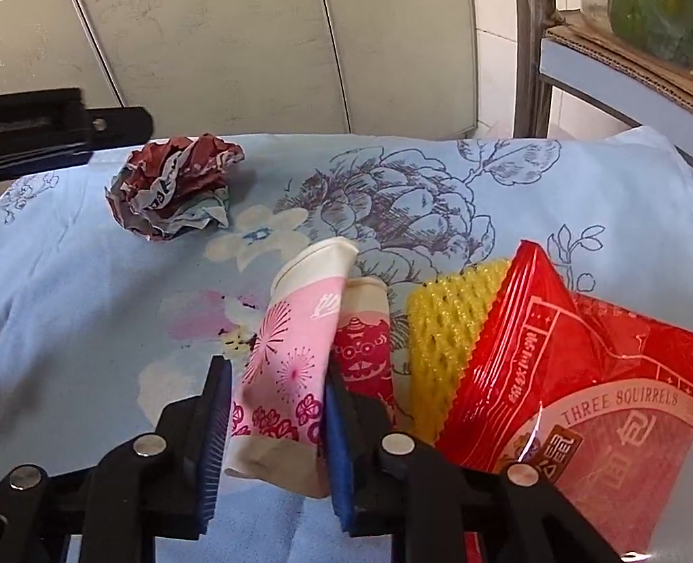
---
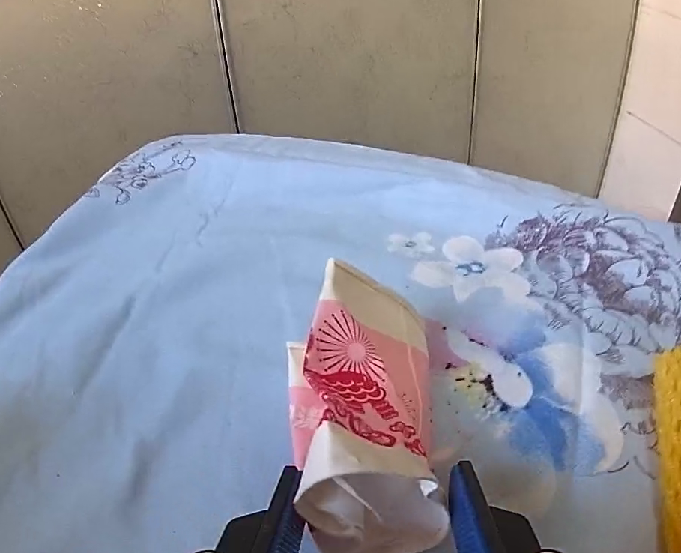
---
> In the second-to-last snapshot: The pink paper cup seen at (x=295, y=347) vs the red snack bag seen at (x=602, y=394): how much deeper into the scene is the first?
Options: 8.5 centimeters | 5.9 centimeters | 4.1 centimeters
4.1 centimeters
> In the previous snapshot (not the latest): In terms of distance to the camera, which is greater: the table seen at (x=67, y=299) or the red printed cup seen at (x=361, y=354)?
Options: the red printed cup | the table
the table
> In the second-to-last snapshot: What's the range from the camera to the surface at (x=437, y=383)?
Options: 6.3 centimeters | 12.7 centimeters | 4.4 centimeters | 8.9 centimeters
12.7 centimeters
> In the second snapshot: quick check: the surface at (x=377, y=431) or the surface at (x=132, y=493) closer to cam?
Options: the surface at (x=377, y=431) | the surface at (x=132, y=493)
the surface at (x=377, y=431)
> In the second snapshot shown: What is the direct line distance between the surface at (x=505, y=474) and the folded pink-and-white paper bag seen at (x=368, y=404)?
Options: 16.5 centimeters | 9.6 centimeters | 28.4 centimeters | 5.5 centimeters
5.5 centimeters
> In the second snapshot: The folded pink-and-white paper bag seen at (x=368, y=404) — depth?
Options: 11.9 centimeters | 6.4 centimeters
11.9 centimeters
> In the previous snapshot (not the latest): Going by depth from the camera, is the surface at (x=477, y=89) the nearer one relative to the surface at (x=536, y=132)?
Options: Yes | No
No
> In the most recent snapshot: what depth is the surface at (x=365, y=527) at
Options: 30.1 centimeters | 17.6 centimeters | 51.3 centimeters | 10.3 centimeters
10.3 centimeters
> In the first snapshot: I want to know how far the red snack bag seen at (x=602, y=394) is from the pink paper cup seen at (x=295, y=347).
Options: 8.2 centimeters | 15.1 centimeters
8.2 centimeters
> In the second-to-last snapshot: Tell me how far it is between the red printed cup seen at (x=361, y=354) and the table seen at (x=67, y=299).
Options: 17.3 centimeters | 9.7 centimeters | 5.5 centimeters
17.3 centimeters
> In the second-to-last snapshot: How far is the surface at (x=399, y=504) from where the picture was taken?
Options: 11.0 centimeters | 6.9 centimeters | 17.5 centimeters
6.9 centimeters
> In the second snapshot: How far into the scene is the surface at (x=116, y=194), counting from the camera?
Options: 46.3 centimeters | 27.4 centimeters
27.4 centimeters
